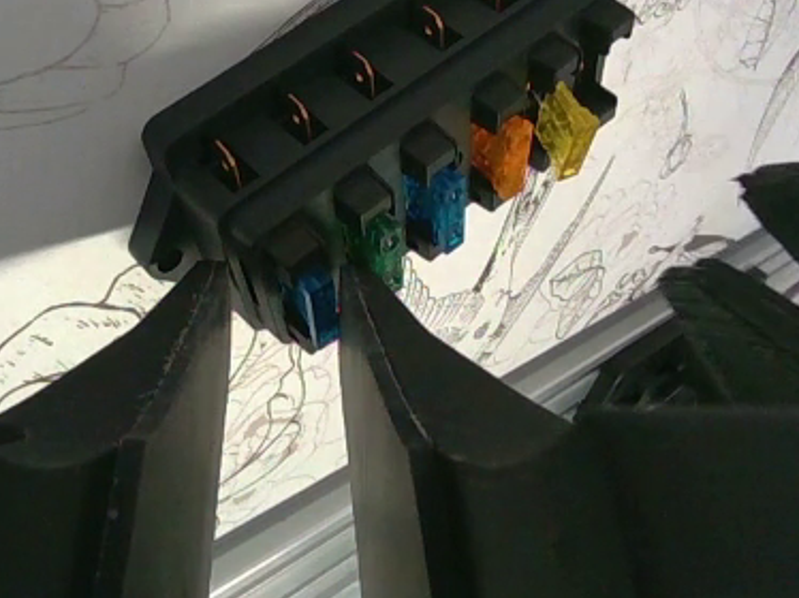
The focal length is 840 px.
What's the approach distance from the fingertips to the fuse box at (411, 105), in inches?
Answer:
0.9 in along the approach axis.
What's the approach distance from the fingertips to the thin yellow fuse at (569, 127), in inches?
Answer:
1.5 in along the approach axis.
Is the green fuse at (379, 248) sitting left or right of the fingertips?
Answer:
Right, as far as I can tell.
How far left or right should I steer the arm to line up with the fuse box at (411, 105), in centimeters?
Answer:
2.7 cm to the right to line up with the fuse box at (411, 105).
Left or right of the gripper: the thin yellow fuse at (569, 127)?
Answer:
I'm going with right.
